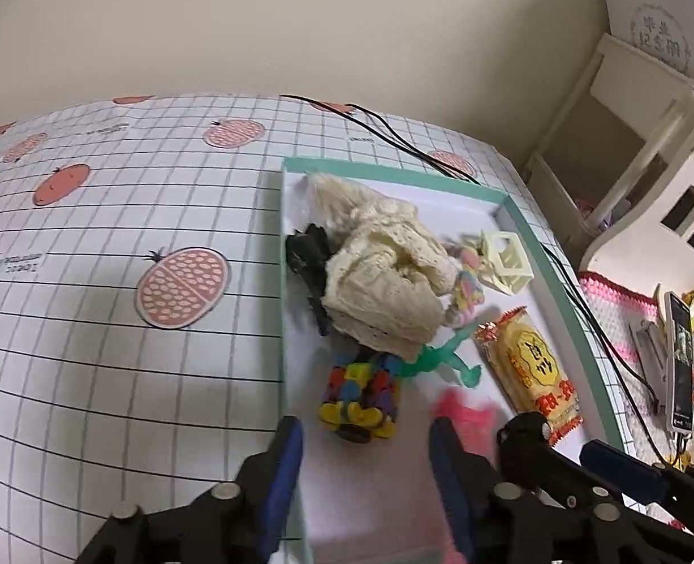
| pixel x=361, y=553-to-pixel x=575, y=410 depth gap | 0.059 m |
| pixel x=572, y=270 ↔ pixel x=343, y=54 distance | 0.418 m |
| deeper object, pixel x=572, y=270 vs pixel x=343, y=54 | pixel x=343, y=54 |
| viewer distance to pixel x=216, y=202 | 0.274 m |
| estimated depth of pixel x=248, y=119 | 0.378 m |
| pixel x=115, y=338 distance from lens | 0.183 m |
| d(pixel x=575, y=410, pixel x=115, y=338) | 0.316 m |
